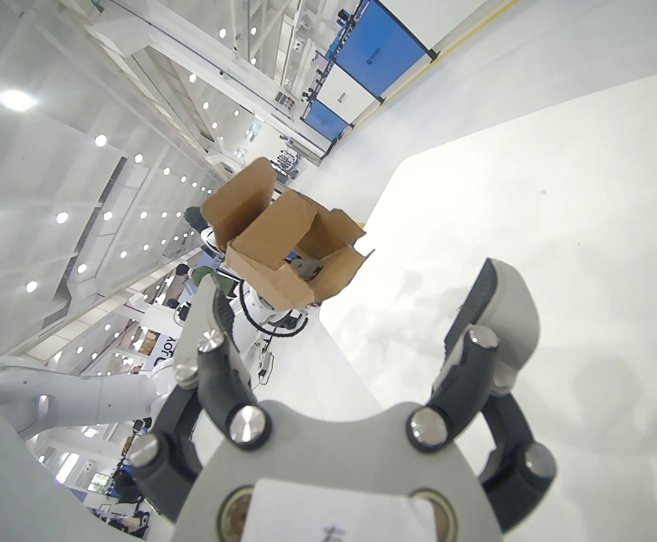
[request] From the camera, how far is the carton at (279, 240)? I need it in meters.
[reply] 0.2 meters
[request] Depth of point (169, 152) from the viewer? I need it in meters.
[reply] 5.8 meters
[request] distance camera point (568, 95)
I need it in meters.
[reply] 1.2 meters
